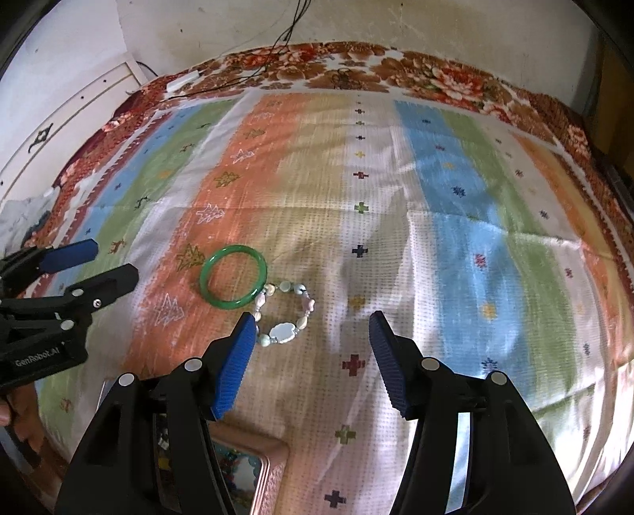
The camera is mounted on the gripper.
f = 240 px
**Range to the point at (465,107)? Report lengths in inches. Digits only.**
19.0

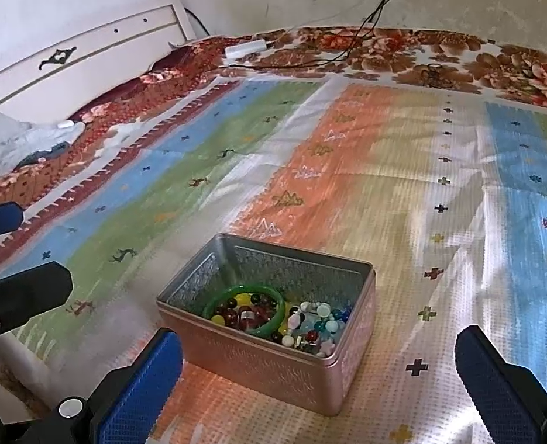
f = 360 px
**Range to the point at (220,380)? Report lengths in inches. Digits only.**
10.4

